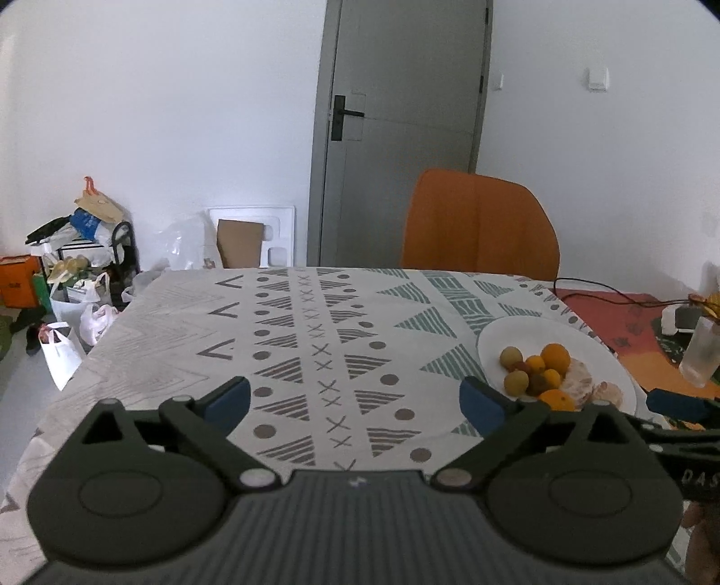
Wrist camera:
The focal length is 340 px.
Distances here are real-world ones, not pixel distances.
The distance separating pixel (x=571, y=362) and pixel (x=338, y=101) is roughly 155 centimeters.
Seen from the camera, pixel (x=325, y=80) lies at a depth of 137 centimeters.
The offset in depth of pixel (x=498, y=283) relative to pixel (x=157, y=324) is 20 centimeters.
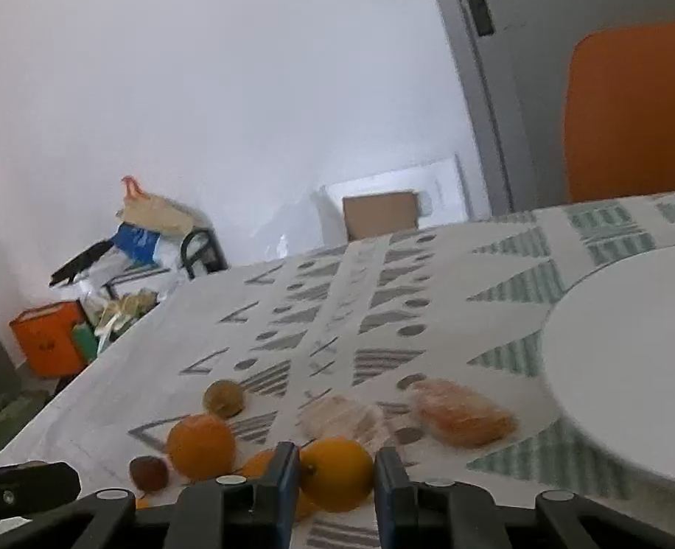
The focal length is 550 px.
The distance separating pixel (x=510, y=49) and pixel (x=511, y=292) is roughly 139 centimeters.
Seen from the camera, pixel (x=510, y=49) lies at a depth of 152 centimeters.
